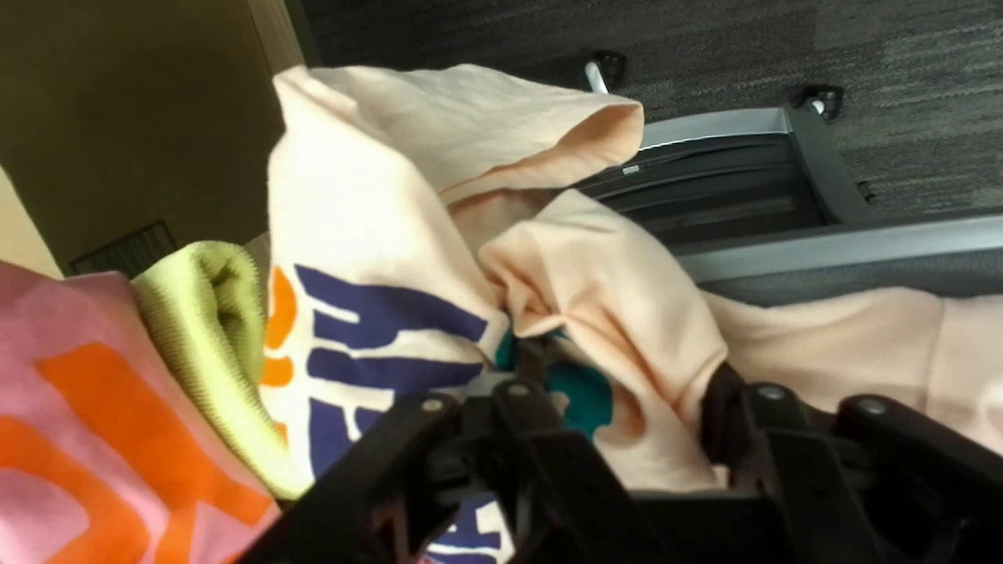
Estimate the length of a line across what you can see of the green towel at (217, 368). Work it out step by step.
Actual span ≈ 8.0 cm
Opposite edges: (186, 245), (241, 460)
Span in the image = √((241 - 186)² + (460 - 245)²) = 222 px
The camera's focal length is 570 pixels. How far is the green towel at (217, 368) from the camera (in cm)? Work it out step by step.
Distance = focal length · actual span / span in the image = 570 · 8.0 / 222 = 20.5 cm
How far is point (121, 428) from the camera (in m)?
0.181
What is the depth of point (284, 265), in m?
0.162
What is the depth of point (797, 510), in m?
0.083
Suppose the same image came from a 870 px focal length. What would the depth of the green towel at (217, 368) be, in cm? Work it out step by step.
Distance = focal length · actual span / span in the image = 870 · 8.0 / 222 = 31.4 cm
